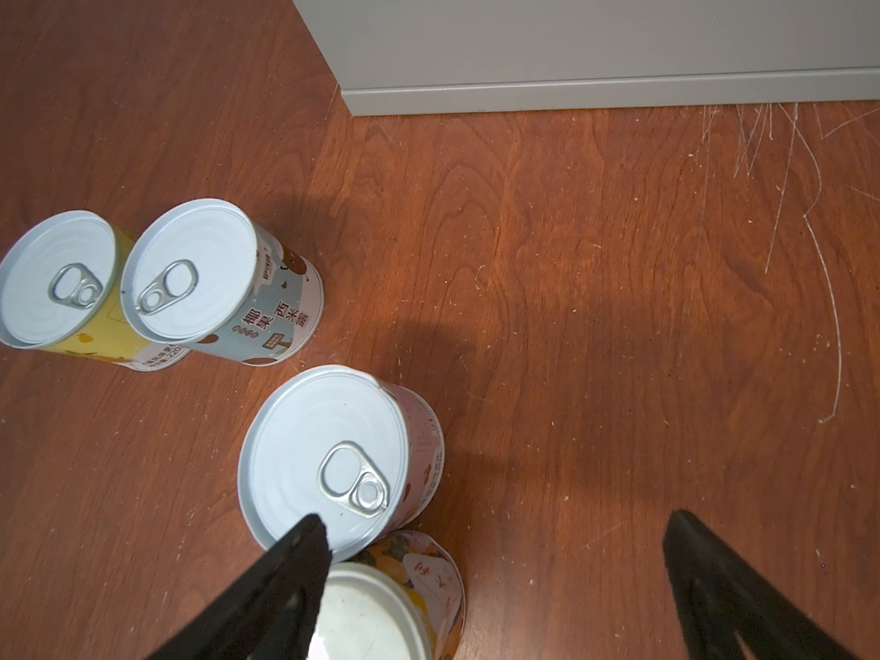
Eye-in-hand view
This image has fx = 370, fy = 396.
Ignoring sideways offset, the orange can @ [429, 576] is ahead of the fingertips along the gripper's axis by 34 millimetres.
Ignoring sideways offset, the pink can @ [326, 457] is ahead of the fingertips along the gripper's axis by 54 millimetres.
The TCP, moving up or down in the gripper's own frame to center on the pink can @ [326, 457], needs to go 30 millimetres down.
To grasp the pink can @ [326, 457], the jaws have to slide left.
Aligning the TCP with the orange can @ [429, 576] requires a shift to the left.
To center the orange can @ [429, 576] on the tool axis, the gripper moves 26 millimetres left and 75 millimetres down.
